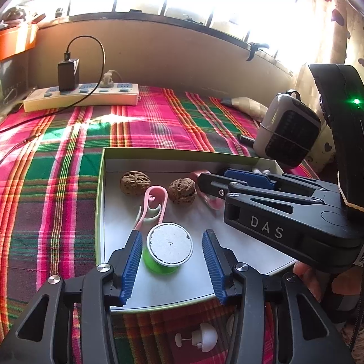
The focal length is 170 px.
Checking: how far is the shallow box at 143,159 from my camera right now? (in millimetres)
The depth is 182 mm.
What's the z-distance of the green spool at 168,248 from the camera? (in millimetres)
Maybe 113 mm.
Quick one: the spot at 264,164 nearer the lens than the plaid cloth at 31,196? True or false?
False.
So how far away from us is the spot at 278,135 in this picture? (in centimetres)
Close to 25.3 cm.
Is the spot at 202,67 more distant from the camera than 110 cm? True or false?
False.
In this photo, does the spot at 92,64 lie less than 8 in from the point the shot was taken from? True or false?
False.
